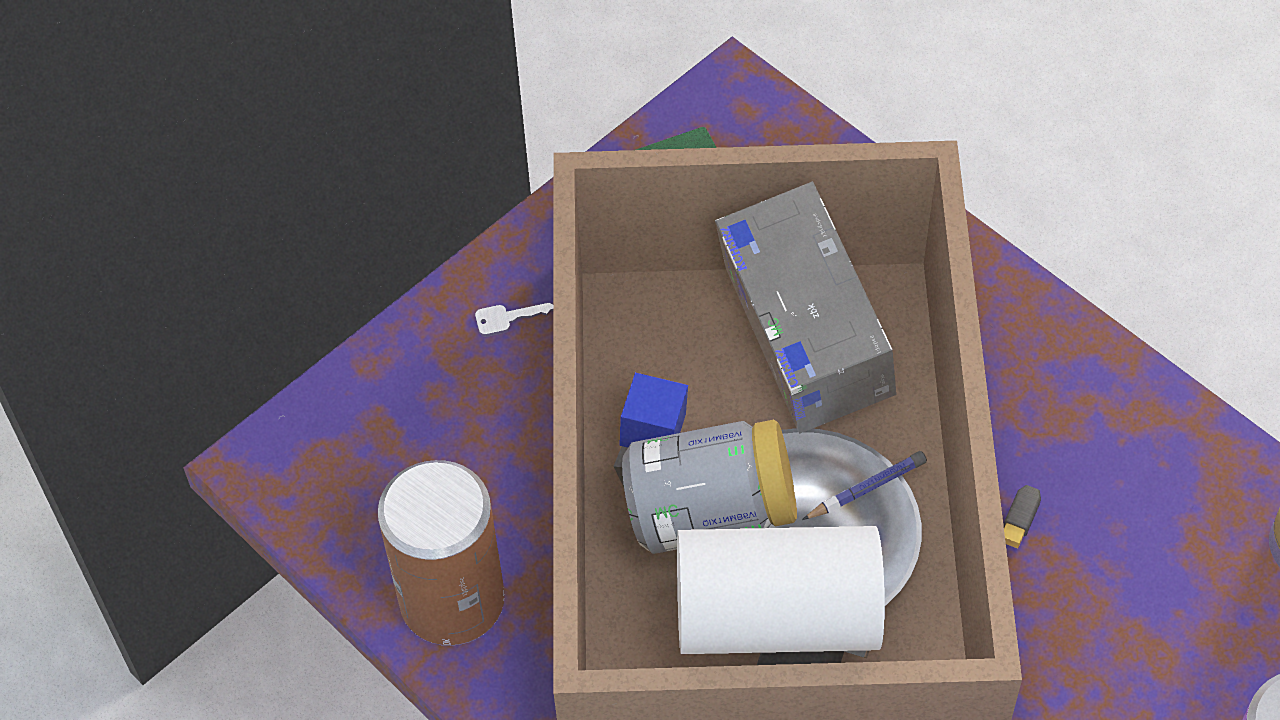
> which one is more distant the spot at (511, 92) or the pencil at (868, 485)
the spot at (511, 92)
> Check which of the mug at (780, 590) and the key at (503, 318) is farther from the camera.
the key
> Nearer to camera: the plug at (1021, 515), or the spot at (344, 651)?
the plug at (1021, 515)
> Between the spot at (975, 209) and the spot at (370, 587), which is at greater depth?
the spot at (975, 209)
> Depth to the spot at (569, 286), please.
1.44 m
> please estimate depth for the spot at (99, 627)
2.26 m
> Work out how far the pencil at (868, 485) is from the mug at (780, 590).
0.19 m
